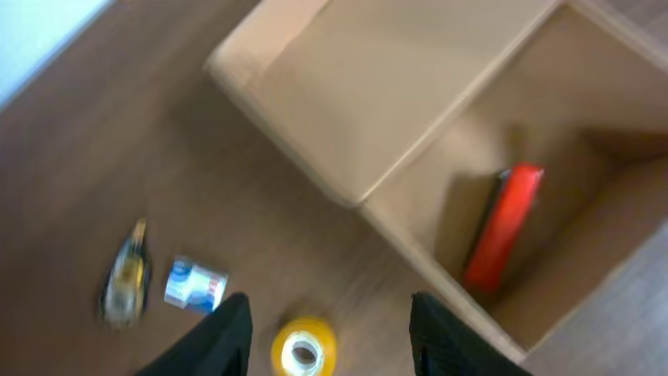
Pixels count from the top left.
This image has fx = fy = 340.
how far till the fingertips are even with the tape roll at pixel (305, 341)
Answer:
13.3 cm
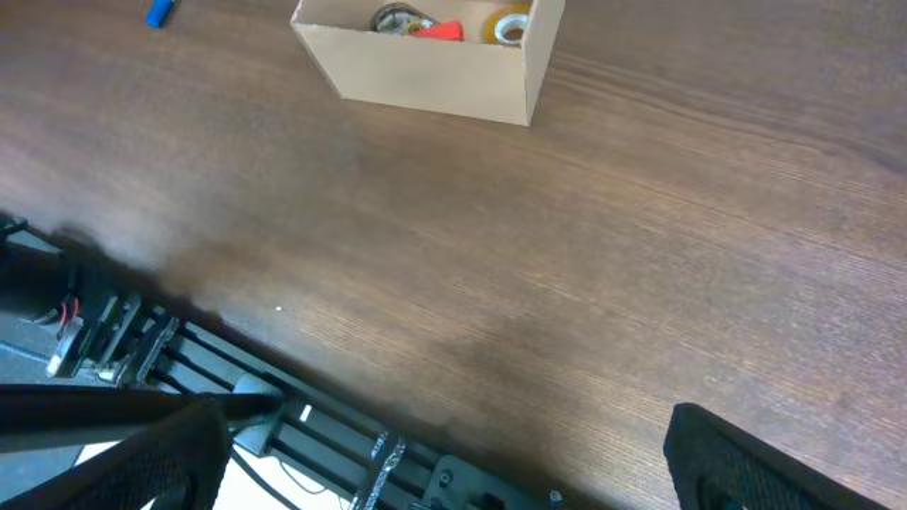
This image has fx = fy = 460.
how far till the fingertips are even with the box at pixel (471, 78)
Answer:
31.0 cm
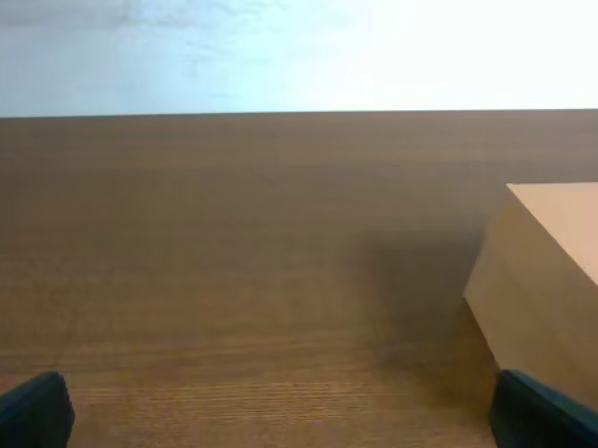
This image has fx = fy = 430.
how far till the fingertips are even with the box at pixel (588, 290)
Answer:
9.9 cm
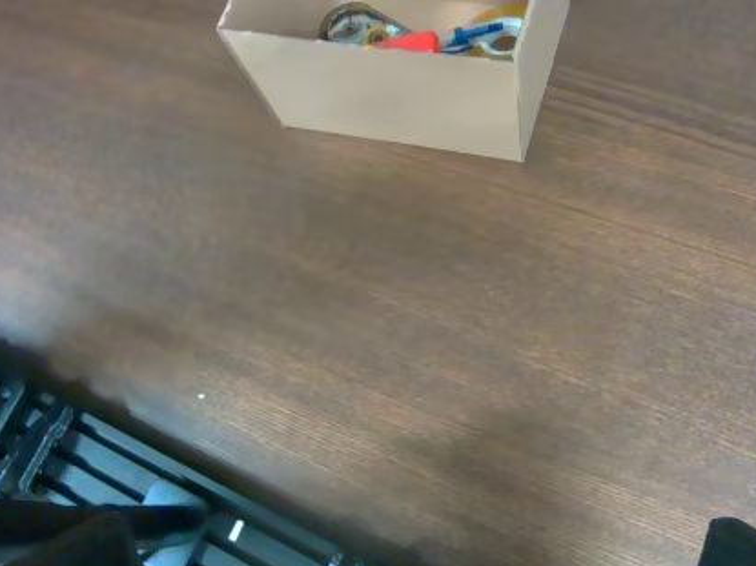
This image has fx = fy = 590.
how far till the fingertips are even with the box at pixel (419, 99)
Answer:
31.8 cm
